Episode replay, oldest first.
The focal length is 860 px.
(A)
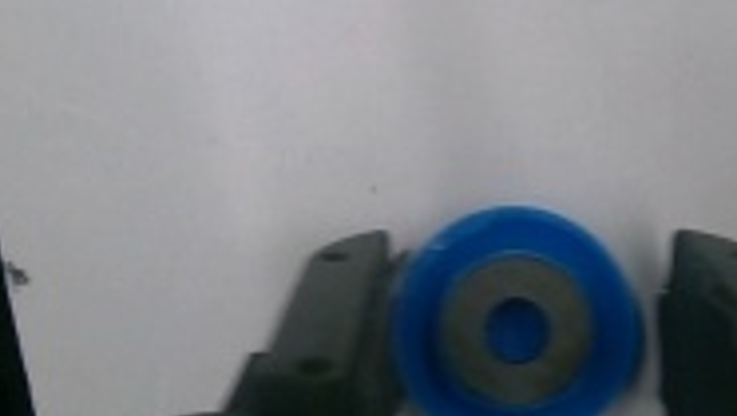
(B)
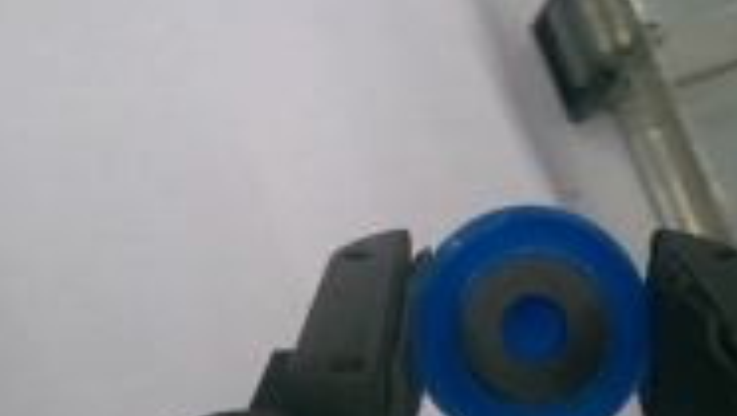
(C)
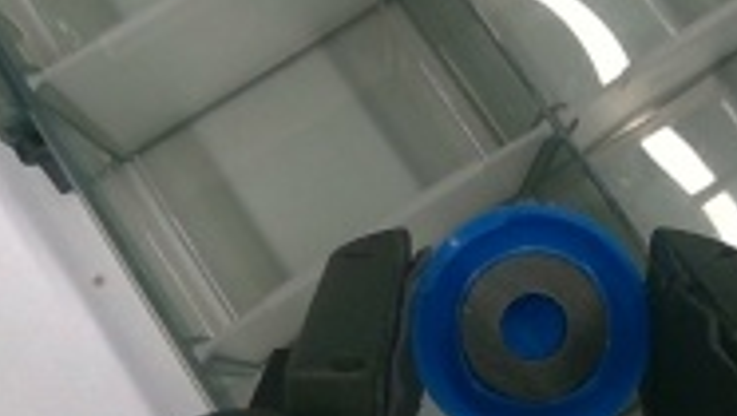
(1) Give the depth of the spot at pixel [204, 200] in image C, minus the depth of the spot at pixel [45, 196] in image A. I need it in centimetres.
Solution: 5.5
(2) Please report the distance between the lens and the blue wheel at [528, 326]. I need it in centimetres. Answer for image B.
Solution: 9.3
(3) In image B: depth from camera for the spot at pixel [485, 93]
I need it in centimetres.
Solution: 21.4
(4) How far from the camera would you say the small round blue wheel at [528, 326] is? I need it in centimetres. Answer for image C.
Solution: 8.9
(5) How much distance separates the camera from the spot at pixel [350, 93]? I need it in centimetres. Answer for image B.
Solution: 21.5
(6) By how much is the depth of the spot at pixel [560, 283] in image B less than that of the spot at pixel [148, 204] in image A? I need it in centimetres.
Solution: 2.4
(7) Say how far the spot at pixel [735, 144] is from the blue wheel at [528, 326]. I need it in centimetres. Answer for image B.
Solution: 13.9
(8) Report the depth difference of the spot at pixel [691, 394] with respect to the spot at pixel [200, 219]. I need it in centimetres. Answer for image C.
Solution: -9.3
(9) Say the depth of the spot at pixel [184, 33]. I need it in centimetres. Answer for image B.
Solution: 22.1
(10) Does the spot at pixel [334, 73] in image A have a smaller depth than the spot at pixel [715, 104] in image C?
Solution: Yep.
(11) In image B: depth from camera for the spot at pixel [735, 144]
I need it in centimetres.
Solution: 20.7
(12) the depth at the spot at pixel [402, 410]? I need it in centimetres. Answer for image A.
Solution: 10.9
